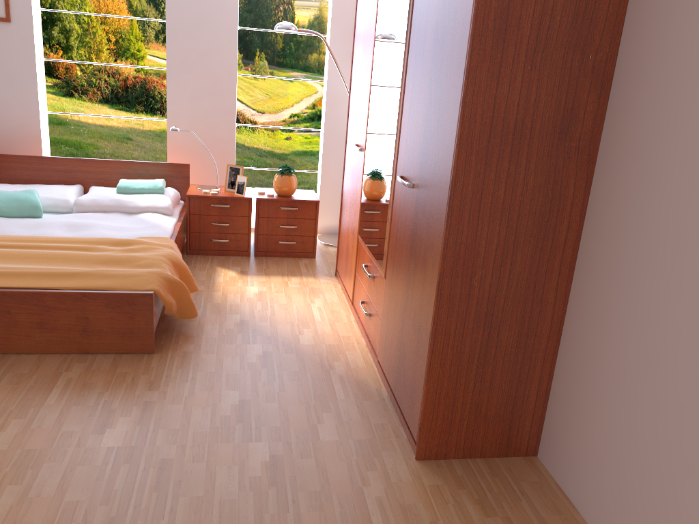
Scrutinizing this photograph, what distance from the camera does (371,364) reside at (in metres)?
2.84

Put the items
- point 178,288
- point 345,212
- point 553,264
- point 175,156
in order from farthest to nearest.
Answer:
point 175,156, point 345,212, point 178,288, point 553,264

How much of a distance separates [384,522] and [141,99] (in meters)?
5.72

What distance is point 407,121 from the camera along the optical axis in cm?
239

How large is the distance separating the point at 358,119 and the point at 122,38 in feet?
13.0

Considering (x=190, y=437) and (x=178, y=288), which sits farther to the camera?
(x=178, y=288)

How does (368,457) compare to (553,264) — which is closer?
(553,264)

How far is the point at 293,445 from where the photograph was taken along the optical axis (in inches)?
85.7

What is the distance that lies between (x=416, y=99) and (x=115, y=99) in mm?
5028

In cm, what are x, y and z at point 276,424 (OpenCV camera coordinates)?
(-28, 62, 230)

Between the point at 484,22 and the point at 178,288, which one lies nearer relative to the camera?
the point at 484,22

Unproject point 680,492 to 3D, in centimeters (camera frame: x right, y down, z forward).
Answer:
(83, 58, 152)

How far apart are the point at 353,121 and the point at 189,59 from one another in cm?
167

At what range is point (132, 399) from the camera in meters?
2.39

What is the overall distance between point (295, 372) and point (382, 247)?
0.68 m

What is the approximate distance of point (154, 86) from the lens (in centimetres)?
641

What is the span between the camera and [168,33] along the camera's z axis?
14.4ft

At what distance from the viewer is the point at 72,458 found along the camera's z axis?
202 cm

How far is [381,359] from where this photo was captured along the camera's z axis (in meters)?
2.72

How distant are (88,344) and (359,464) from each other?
1.38 m

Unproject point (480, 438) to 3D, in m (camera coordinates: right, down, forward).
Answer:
(0.47, 0.63, 2.17)

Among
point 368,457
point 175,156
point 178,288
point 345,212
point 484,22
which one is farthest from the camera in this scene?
point 175,156

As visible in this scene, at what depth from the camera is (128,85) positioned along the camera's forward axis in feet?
20.9
